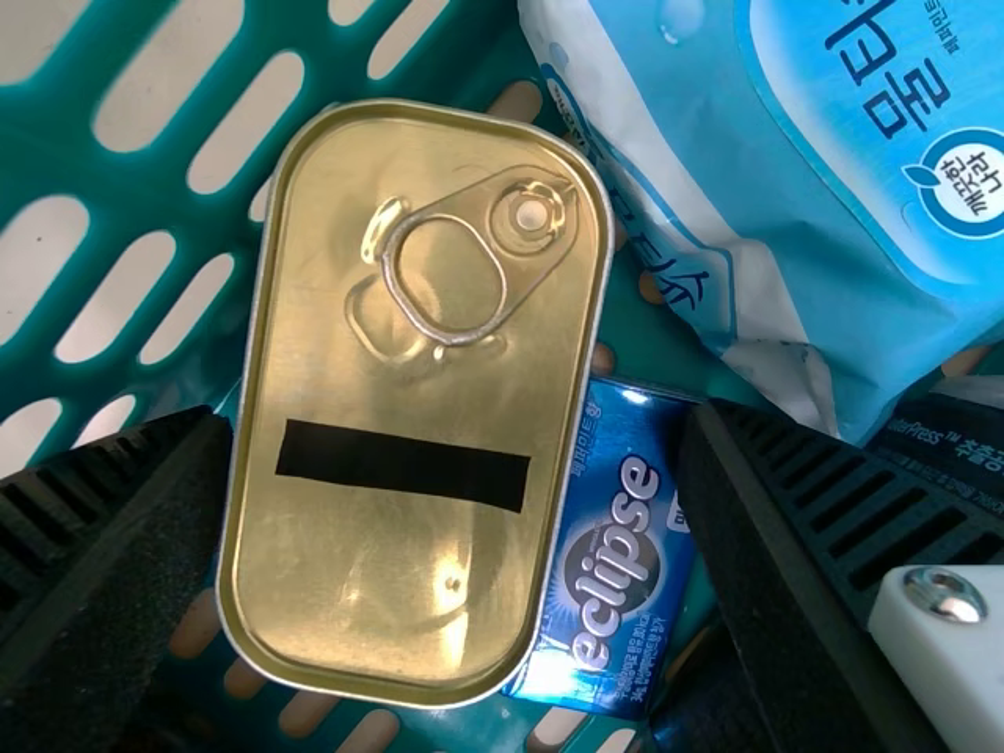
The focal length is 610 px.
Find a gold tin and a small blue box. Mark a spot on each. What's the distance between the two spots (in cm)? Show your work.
Gold tin: at (413, 414), depth ≈ 10.4 cm
Small blue box: at (607, 567), depth ≈ 13.4 cm
Difference across the image ≈ 5.2 cm
Depth difference = 13.4 - 10.4 = 3.0 cm
Distance = sqrt(difference across the image^2 + depth difference^2) = sqrt(5.2^2 + 3.0^2) = 6.0 cm
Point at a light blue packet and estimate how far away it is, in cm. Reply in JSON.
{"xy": [799, 206], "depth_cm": 11.2}
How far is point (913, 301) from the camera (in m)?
0.11
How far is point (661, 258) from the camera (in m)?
0.13
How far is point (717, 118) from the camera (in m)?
0.11
